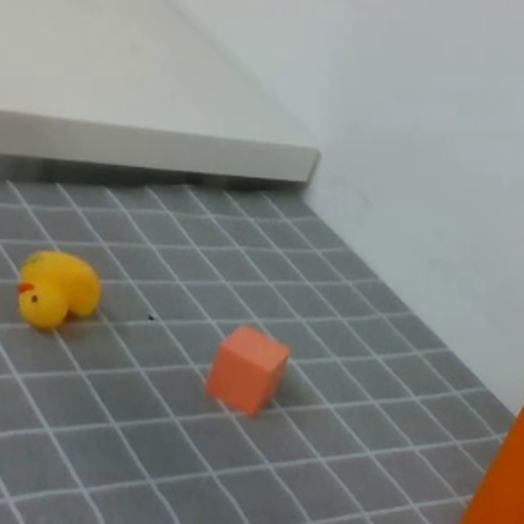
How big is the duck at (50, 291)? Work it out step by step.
Physical span ≈ 5.0 cm
Opposite edges: (18, 291), (99, 291)
Span in pixels = 99 − 18 = 81 px
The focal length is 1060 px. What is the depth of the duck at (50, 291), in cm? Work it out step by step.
Distance from the camera = focal length × physical span ÷ span in pixels = 1060 × 5.0 ÷ 81 = 65.4 cm
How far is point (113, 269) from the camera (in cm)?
71.6
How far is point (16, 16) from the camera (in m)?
0.957
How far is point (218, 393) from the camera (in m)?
0.645
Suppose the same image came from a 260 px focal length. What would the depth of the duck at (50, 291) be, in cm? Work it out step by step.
Distance from the camera = focal length × physical span ÷ span in pixels = 260 × 5.0 ÷ 81 = 16.0 cm
